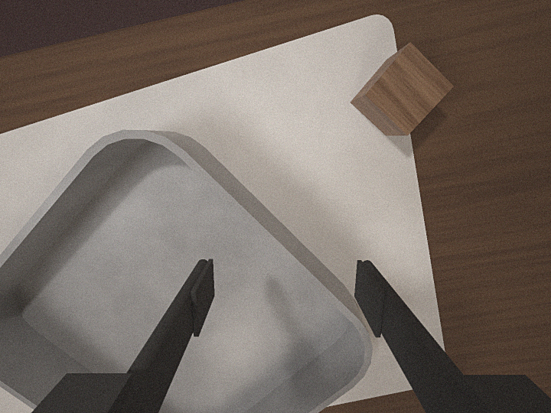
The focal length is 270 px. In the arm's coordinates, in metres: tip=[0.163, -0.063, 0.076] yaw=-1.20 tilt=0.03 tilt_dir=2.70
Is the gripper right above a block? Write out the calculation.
Block: pixel (402, 92)
Spot straight below the gripper: (283, 221)
Offset right in the picture ≈ 0.075 m
Offset up in the picture ≈ 0.101 m
Picture right, in the arm's axes = (cos(yaw), sin(yaw)) = (cos(-1.20), sin(-1.20)) = (0.362, -0.932)
Picture up, in the arm's axes = (-sin(yaw), cos(yaw)) = (0.932, 0.362)
Move = offset right * picture right + offset up * picture up = 0.075 * (0.362, -0.932) + 0.101 * (0.932, 0.362) = (0.121, -0.033) m
Target = tip + move = (0.163, -0.063) + (0.121, -0.033) = (0.284, -0.096) m
Distance to move = sqrt(0.121^2 + (-0.033)^2) = 0.125 m
Lined up (within 0.02 m)? 0.125 >= 0.02, so no
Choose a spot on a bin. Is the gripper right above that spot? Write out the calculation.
Bin: pixel (138, 261)
Spot straight below the gripper: (283, 221)
Offset right in the picture ≈ -0.132 m
Offset up in the picture ≈ -0.038 m
Picture right, in the arm's axes = (cos(yaw), sin(yaw)) = (cos(-1.20), sin(-1.20)) = (0.362, -0.932)
Picture up, in the arm's axes = (-sin(yaw), cos(yaw)) = (0.932, 0.362)
Move = offset right * picture right + offset up * picture up = -0.132 * (0.362, -0.932) + (-0.038) * (0.932, 0.362) = (-0.083, 0.109) m
Target = tip + move = (0.163, -0.063) + (-0.083, 0.109) = (0.080, 0.046) m
Distance to move = sqrt((-0.083)^2 + 0.109^2) = 0.137 m
Lined up (within 0.02 m)? 0.137 >= 0.02, so no
